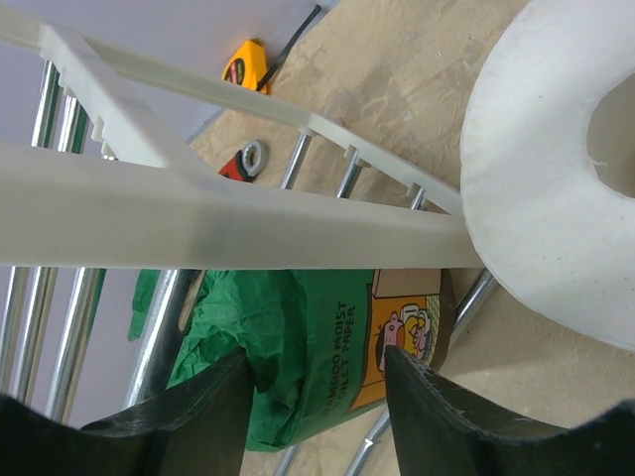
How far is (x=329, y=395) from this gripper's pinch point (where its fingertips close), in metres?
0.020

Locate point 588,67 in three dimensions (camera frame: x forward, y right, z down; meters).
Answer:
(0.117, 0.075, -0.047)

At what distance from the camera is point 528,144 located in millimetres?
128

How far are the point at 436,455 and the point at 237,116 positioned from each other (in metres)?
0.416

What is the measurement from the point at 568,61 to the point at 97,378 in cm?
59.4

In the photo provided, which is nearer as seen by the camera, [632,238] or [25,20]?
[632,238]

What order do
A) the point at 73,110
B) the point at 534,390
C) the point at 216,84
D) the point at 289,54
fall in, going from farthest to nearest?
the point at 289,54, the point at 216,84, the point at 534,390, the point at 73,110

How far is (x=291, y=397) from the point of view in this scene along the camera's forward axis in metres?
0.142

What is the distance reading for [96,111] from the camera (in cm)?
12.8

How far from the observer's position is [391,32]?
11.85 inches

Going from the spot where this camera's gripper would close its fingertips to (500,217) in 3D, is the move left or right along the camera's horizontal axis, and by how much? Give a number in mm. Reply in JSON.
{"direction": "right", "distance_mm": 57}

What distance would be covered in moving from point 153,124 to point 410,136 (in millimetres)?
202

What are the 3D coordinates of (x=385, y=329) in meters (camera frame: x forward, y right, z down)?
(0.172, 0.027, 0.037)

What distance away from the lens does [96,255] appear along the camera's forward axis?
0.076 metres

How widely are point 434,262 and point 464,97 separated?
14.9 cm

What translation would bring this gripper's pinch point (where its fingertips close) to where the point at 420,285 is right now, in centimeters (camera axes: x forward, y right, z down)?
(4.7, 4.6, -1.7)

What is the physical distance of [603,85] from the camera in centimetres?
11.5

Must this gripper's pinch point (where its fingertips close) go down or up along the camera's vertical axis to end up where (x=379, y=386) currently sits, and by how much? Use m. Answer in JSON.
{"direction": "down", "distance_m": 0.023}

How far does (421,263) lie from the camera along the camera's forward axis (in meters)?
0.144

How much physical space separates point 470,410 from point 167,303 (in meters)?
0.068

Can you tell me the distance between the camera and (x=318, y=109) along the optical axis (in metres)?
0.350

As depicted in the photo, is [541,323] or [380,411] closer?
[541,323]

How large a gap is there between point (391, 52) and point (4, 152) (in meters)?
0.279

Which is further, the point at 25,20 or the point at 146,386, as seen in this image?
the point at 25,20

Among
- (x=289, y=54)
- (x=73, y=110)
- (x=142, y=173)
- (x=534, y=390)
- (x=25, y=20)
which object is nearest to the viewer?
(x=142, y=173)

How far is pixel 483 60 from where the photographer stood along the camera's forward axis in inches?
9.83

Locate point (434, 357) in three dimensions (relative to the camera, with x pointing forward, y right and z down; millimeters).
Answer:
(207, 57, 58)
